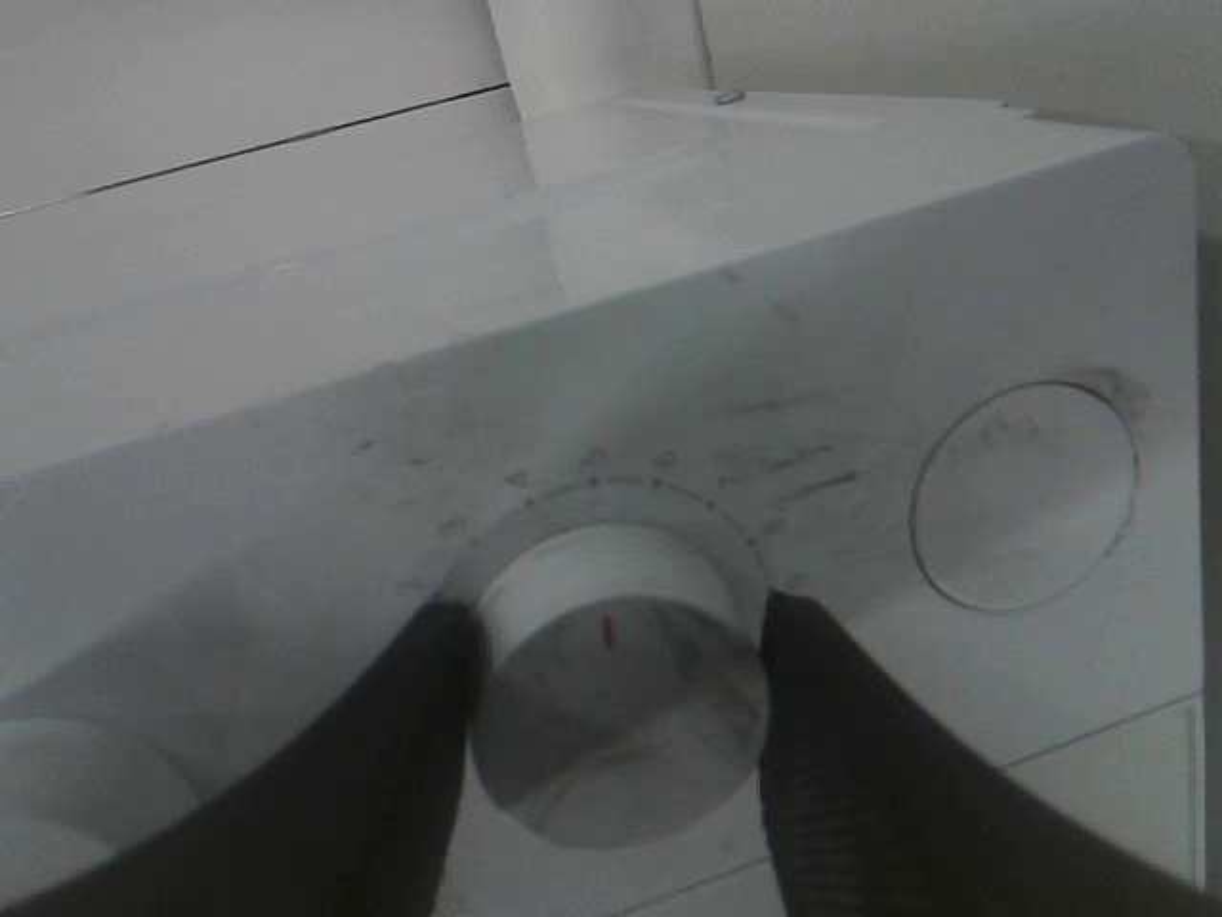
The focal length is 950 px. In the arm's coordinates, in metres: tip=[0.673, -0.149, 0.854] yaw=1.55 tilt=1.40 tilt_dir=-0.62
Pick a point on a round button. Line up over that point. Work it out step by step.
Round button: at (1024, 491)
Going straight down, the gripper lands at: (612, 669)
Gap right in the picture ~ -0.006 m, after correcting for the viewing angle (in raw pixels, the point is right of the landing spot)
Gap up in the picture ~ -0.008 m, after correcting for the viewing angle (in raw pixels, the point is above the landing spot)
Picture right, in the arm's axes = (cos(yaw), sin(yaw)) = (cos(1.55), sin(1.55)) = (0.021, 1.000)
Picture up, in the arm's axes = (-sin(yaw), cos(yaw)) = (-1.000, 0.021)
Move = gap right * picture right + gap up * picture up = -0.006 * (0.021, 1.000) + (-0.008) * (-1.000, 0.021) = (0.008, -0.006) m
Target = tip + move = (0.673, -0.149) + (0.008, -0.006) = (0.681, -0.155) m
Length of the move = sqrt(0.008**2 + (-0.006)**2) = 0.010 m
Lined up to begin with (within 0.02 m)? 0.010 < 0.02, so yes
